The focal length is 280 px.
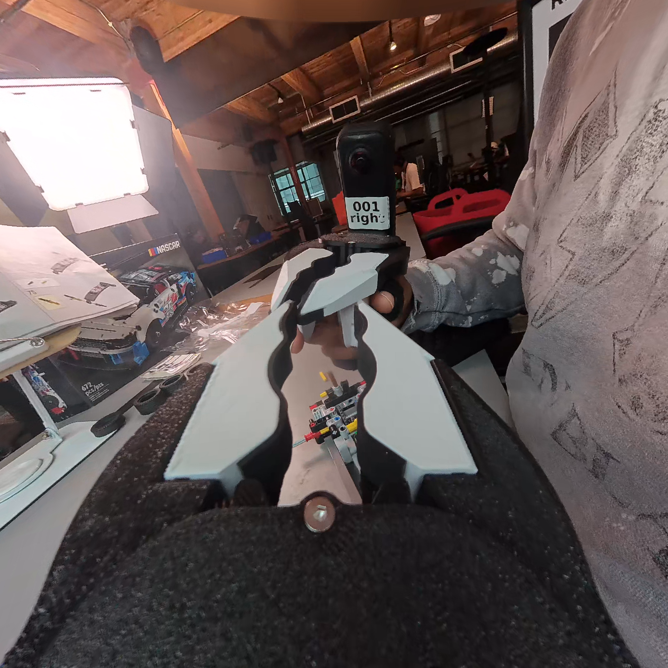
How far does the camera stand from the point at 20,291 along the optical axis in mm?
393

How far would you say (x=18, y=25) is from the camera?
2.76 metres

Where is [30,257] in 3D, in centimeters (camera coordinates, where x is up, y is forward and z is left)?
(11.9, 43.8, 47.5)

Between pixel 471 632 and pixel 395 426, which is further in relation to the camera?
pixel 395 426

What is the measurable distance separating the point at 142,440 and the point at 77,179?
0.81 metres

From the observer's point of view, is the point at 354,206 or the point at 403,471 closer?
the point at 403,471

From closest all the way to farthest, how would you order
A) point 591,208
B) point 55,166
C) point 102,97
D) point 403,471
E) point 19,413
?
point 403,471
point 591,208
point 102,97
point 55,166
point 19,413

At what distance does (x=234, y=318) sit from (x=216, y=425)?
706 millimetres

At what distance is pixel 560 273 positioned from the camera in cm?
13.9

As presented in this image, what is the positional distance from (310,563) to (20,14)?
4947mm

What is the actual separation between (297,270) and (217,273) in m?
3.44

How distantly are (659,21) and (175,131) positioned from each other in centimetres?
495.3

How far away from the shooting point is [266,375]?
0.09 metres

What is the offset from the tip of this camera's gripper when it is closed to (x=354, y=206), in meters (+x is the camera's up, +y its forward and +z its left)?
(0.100, 0.098, -0.018)

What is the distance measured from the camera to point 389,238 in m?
0.24

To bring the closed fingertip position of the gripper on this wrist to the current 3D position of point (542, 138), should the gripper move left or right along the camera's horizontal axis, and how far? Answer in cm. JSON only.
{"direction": "right", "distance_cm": 15.6}

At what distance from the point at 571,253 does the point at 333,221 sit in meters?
4.80

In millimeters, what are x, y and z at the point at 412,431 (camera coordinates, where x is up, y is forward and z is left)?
(-25, 72, -20)

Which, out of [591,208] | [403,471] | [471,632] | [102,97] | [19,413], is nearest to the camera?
[471,632]

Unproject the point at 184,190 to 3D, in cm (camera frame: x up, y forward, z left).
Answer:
(192.3, 376.4, 201.2)

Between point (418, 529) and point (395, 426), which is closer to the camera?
point (418, 529)

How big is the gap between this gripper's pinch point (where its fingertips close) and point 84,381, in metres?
0.63

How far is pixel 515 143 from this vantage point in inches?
149.89

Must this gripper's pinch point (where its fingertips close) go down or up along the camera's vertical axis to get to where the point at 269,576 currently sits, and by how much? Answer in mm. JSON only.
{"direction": "down", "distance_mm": 53}

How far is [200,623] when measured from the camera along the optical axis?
40 mm

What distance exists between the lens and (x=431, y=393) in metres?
0.08

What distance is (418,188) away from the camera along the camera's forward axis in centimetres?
357.5
